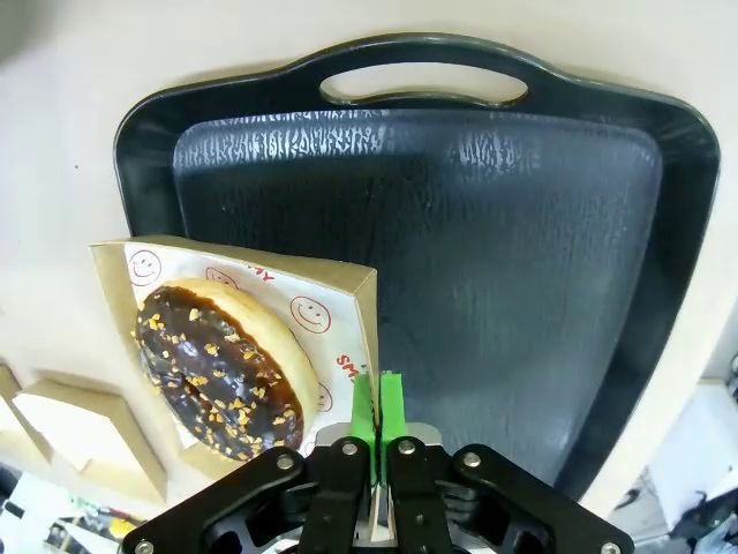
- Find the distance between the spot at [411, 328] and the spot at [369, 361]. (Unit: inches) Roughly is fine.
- 4 in
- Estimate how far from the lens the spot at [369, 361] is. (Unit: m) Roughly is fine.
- 0.14 m
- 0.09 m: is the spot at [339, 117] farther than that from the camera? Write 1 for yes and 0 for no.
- 1
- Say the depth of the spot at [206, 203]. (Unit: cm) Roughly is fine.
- 20 cm
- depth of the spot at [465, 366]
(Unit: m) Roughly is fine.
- 0.24 m
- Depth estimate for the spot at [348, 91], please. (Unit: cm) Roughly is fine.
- 17 cm
